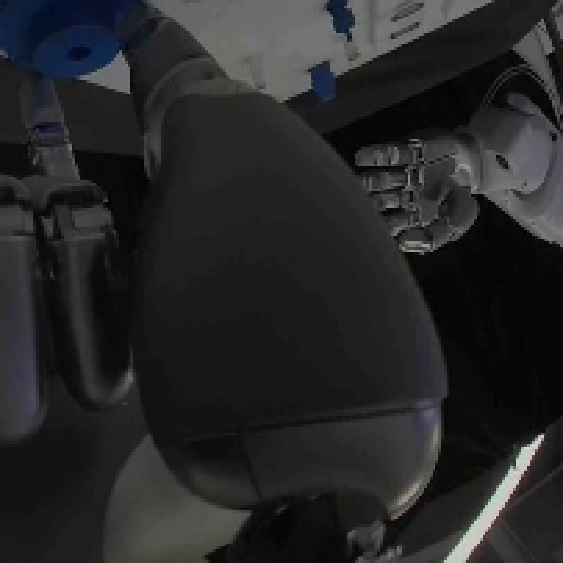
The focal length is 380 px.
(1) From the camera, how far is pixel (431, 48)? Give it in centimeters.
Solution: 39.8 cm from the camera.
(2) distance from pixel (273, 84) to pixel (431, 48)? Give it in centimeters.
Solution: I get 22.1 cm.
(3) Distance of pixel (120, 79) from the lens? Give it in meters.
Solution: Roughly 0.183 m from the viewpoint.
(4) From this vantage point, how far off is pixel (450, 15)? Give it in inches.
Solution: About 11.2 in.
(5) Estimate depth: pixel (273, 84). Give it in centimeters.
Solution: Somewhere near 30.7 cm.
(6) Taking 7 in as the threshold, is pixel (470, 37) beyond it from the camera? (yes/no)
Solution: yes
